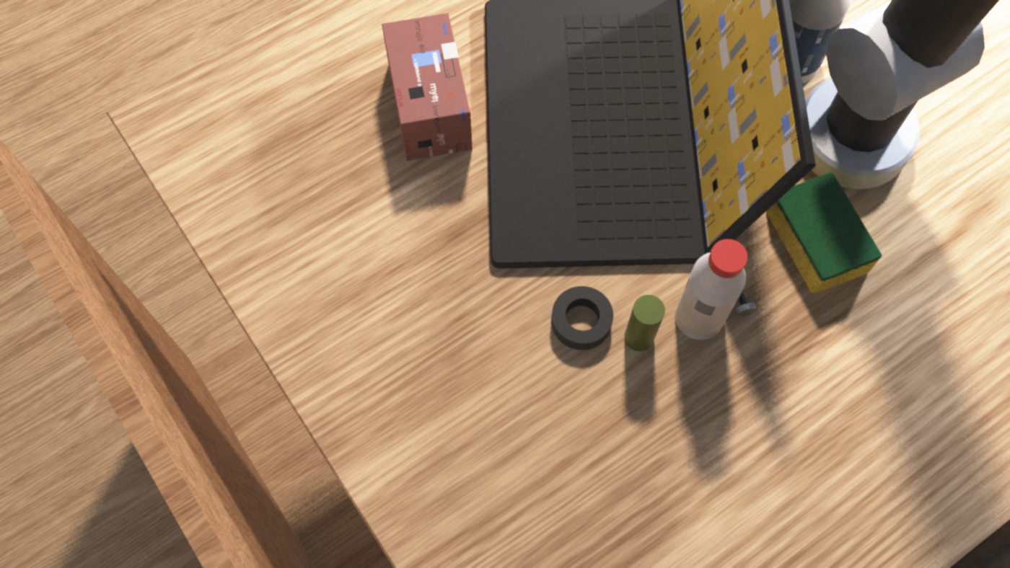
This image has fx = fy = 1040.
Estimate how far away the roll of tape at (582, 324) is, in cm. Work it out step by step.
True size ≈ 6.2 cm
Endpoints: (582, 286), (582, 349)
Apparent size = 349 - 286 = 63 px
Depth = focal length · true size / apparent size = 1040 · 6.2 / 63 = 102.3 cm
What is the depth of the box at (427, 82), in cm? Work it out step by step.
True size ≈ 13.6 cm
Endpoints: (416, 18), (441, 154)
Apparent size = √((441 - 416)² + (154 - 18)²) = 138 px
Depth = focal length · true size / apparent size = 1040 · 13.6 / 138 = 102.5 cm
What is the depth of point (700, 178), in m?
1.03
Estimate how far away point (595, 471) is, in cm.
93.6
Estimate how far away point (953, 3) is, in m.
0.80
